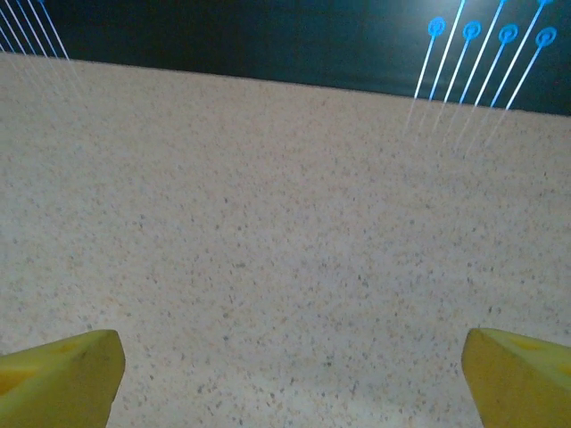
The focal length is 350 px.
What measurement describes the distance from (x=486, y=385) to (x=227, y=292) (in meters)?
0.213

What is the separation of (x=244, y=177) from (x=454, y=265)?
0.210 metres

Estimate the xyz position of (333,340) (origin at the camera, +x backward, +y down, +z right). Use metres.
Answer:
(-0.250, 0.088, 0.033)

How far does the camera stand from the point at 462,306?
265 millimetres

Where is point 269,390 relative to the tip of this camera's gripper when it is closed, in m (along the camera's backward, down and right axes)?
(-0.136, 0.079, -0.013)

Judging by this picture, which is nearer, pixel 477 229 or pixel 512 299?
pixel 512 299

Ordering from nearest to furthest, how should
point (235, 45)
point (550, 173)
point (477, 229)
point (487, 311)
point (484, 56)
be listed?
point (487, 311) → point (477, 229) → point (550, 173) → point (484, 56) → point (235, 45)

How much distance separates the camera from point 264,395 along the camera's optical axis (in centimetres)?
22.7

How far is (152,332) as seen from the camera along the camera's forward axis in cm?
25.4

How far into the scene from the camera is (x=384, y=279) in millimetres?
281

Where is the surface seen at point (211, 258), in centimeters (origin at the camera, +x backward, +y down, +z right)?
(-29.4, 3.4, -6.3)

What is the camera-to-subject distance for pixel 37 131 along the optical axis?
0.406 m

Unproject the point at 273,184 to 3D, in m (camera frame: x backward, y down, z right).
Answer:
(-0.349, -0.033, -0.013)

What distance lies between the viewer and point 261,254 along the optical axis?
29.6cm

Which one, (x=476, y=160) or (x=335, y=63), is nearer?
(x=476, y=160)

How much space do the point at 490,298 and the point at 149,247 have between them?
28.1cm

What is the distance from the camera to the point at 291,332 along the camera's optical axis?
0.833 feet

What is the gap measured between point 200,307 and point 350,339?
4.50 inches

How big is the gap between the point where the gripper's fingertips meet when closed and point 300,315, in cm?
17.3

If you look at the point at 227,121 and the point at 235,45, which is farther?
the point at 235,45

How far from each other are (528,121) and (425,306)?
300mm

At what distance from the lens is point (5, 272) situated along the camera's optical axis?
0.286m

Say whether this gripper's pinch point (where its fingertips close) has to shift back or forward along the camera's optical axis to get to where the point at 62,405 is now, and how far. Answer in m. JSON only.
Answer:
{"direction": "back", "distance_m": 0.021}

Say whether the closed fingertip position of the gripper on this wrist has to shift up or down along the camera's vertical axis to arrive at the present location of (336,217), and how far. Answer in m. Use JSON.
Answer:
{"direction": "up", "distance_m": 0.035}

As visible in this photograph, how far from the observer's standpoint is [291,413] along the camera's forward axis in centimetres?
22.0

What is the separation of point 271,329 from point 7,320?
199mm

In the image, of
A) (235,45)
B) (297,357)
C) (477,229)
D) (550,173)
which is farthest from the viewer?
(235,45)
